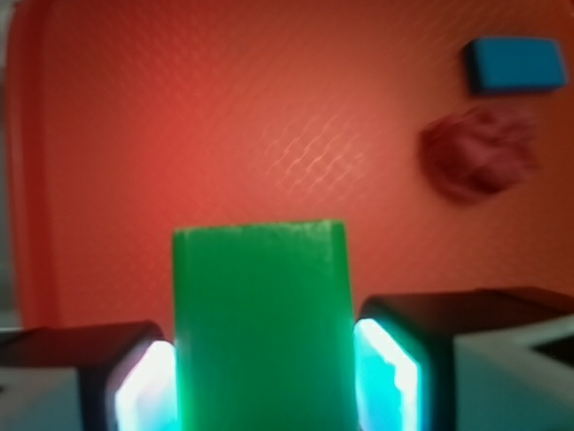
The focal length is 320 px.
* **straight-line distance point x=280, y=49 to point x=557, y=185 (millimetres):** 204
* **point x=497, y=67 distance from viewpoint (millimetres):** 192
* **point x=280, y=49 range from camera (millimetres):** 204
